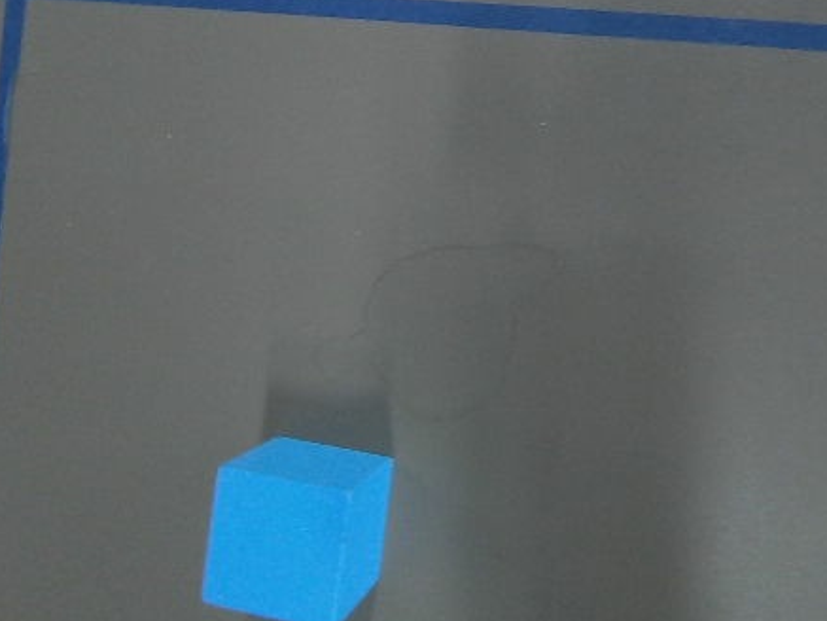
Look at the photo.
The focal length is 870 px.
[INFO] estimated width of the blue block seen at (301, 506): 6.7 cm.
